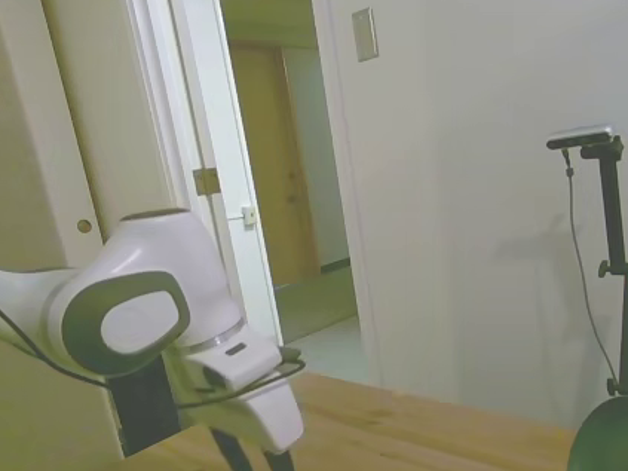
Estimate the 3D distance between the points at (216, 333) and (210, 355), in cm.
2.3
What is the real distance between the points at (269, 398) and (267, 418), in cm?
1.9
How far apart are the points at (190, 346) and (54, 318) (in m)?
0.123
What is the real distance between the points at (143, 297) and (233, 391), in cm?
12.3
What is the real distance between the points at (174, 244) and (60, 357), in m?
0.144
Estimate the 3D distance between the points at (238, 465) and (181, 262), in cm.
28.4
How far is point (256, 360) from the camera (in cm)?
57.6
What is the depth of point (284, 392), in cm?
58.7
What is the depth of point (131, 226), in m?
0.544
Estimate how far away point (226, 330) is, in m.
0.592
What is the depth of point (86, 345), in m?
0.490
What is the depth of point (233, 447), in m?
0.706
